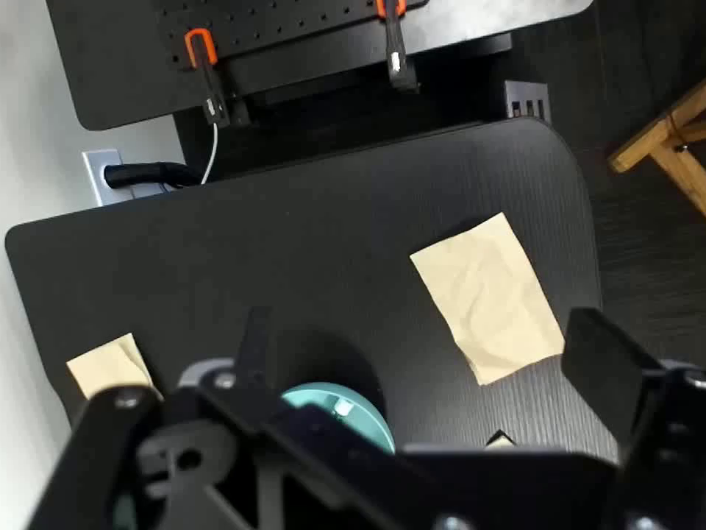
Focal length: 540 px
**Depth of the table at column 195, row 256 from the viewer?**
Maybe 632 millimetres.

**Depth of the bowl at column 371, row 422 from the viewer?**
Maybe 632 millimetres.

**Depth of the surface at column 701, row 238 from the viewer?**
Maybe 1539 millimetres.

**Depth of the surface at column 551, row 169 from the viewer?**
Maybe 576 millimetres.

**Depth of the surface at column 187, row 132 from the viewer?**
Maybe 1527 millimetres.

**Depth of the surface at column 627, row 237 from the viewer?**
Maybe 1566 millimetres.

